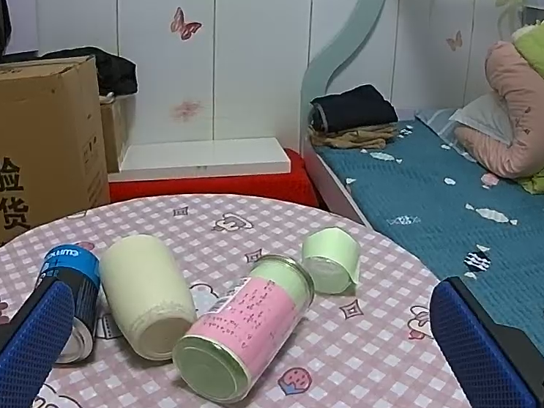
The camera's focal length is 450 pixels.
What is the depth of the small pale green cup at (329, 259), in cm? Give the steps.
Real span ~ 7.2 cm
Edges: (329, 227), (329, 294)
Apparent span = 294 - 227 = 67 px
Depth = focal length * real span / apparent span = 450 * 7.2 / 67 = 48.4 cm
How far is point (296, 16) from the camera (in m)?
1.82
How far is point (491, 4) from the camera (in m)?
1.89
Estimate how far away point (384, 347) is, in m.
0.38
